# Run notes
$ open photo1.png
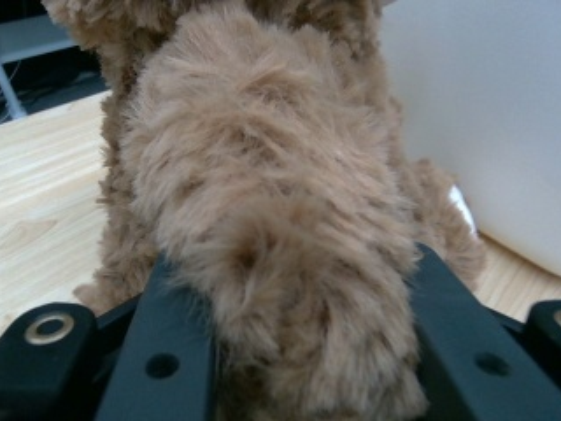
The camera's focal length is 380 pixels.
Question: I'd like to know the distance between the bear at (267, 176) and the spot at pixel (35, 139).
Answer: 35.5 cm

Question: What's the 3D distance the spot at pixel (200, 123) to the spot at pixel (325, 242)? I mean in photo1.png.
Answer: 3.5 cm

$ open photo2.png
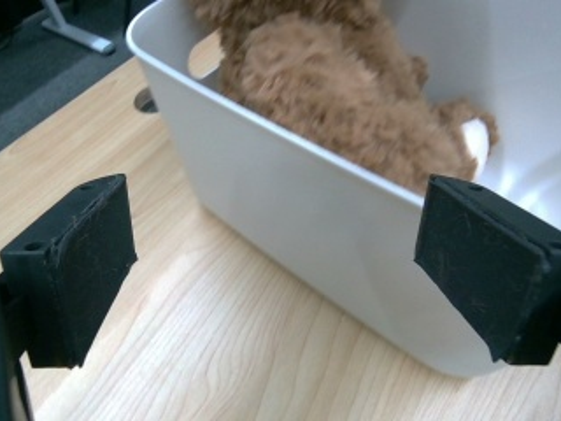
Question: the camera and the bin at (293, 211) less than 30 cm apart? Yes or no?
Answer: yes

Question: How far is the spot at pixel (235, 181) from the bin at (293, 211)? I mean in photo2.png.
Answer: 4.2 cm

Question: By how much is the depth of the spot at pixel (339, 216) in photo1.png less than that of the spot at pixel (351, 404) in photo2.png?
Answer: 15.7 cm

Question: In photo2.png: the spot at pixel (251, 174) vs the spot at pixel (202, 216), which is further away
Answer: the spot at pixel (202, 216)

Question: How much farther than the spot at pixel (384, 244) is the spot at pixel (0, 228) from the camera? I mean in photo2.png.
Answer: 15.1 cm

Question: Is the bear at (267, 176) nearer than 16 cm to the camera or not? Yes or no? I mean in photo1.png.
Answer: yes

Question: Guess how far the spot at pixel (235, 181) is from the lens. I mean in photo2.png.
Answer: 21.4 cm

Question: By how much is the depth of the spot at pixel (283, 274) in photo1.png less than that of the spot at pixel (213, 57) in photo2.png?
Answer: 36.9 cm

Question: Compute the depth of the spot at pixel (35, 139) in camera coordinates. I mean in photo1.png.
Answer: 33.7 cm

